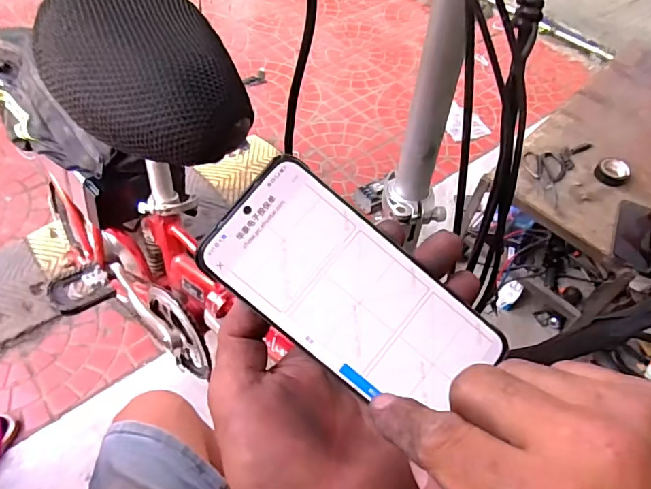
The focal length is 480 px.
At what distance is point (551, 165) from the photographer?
41.63 inches

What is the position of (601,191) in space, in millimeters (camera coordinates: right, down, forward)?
(582, -111, 1009)

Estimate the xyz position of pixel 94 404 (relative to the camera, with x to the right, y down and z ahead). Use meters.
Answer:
(-0.502, 0.348, 1.058)

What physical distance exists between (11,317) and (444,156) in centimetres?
131.9

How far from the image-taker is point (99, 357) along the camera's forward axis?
1.133m

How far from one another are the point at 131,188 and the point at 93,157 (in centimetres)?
10.2

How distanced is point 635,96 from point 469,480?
1419 mm

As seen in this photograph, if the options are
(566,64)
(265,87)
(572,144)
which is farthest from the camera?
(566,64)

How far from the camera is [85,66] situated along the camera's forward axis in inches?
23.34

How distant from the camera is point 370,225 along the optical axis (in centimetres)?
25.7

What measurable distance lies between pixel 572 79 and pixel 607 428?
2099 millimetres

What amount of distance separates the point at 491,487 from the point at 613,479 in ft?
0.117

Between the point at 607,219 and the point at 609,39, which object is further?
the point at 609,39

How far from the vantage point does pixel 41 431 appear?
1012 millimetres

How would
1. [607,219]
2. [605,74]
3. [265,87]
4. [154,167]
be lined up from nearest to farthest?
[154,167], [607,219], [605,74], [265,87]

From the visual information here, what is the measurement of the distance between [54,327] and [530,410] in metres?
1.257

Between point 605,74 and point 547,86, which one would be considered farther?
point 547,86

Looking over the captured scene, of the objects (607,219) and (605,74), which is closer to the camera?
(607,219)

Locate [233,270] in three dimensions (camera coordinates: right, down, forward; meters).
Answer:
(-0.046, 0.013, 0.246)

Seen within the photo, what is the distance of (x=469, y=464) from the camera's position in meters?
0.161

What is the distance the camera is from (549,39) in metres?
2.098

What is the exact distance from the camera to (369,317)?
251 millimetres

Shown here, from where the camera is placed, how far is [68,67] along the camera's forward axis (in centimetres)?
59.4
